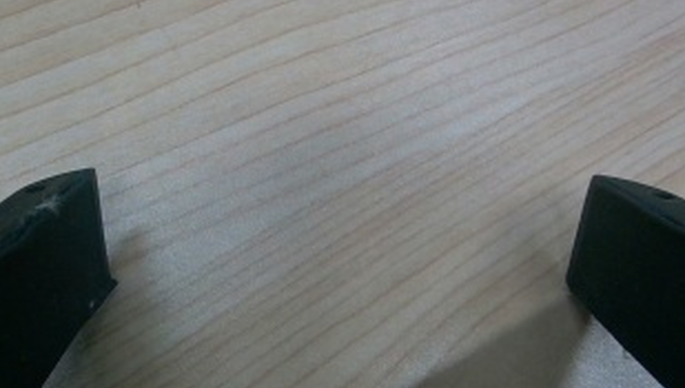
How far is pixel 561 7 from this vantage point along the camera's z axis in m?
0.133

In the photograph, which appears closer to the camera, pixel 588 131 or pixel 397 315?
pixel 397 315

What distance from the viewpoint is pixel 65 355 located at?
0.089 metres

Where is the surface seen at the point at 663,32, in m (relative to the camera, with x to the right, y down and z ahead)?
(0.084, -0.043, 0.133)

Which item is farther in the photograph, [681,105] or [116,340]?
[681,105]

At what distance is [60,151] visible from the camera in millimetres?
103

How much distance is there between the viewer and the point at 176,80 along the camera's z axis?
4.44 inches

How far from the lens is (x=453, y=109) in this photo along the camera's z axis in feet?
0.387

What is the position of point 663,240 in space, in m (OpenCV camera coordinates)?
(0.046, 0.007, 0.074)

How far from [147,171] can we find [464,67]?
0.265ft

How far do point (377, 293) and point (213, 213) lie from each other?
3.8 centimetres

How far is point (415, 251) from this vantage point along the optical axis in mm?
105

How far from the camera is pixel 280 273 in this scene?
9.9 centimetres

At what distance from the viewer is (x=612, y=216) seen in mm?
82

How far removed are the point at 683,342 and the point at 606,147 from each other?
58 millimetres

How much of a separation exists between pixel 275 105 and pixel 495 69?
0.183 ft

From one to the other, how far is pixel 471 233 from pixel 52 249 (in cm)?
8.1

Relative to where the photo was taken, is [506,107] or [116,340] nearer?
[116,340]

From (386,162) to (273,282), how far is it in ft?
0.121

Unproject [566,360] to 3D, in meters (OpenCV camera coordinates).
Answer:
(0.044, 0.033, 0.101)

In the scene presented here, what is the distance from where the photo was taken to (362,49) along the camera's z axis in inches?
4.78
